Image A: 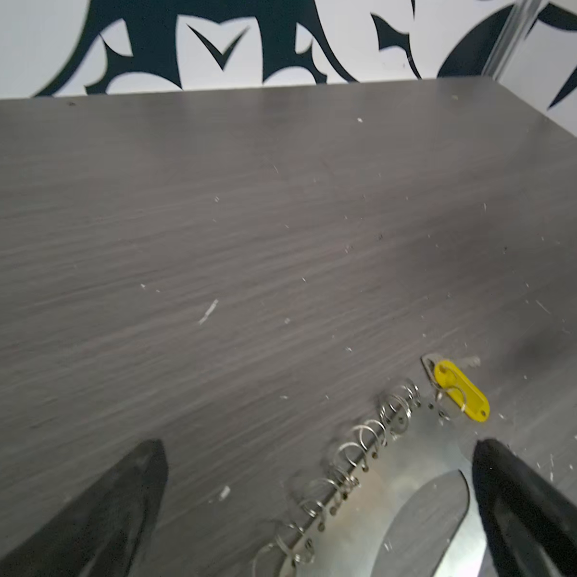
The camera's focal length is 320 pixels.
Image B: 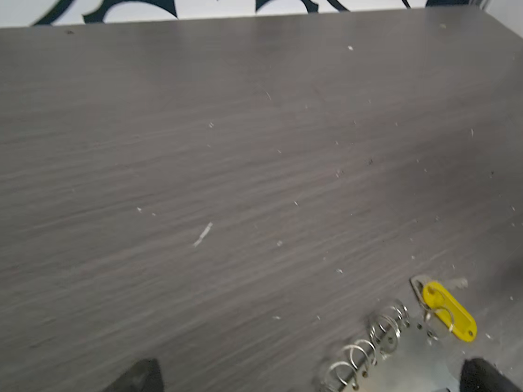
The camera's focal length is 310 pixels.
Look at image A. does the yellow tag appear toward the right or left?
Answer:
Right
